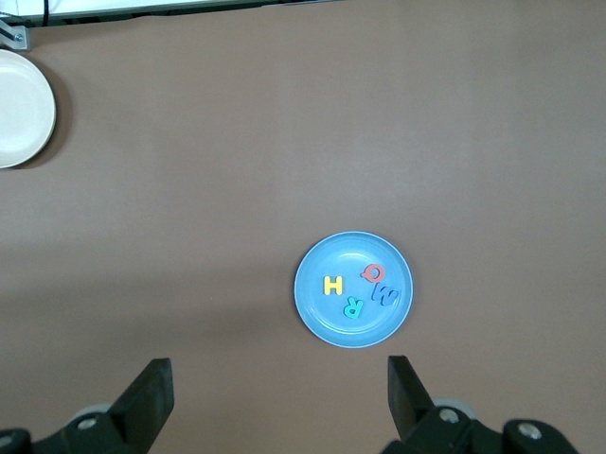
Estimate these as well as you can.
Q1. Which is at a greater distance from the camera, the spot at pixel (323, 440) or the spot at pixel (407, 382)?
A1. The spot at pixel (323, 440).

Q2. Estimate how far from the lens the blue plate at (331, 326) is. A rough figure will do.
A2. ~63 centimetres.

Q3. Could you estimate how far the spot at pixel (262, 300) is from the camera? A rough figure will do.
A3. ~64 centimetres.

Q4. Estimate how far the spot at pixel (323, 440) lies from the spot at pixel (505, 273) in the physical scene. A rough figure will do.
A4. ~43 centimetres.

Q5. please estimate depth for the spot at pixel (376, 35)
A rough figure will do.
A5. ~62 centimetres.

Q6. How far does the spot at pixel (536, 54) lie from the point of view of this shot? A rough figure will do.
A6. ~61 centimetres.

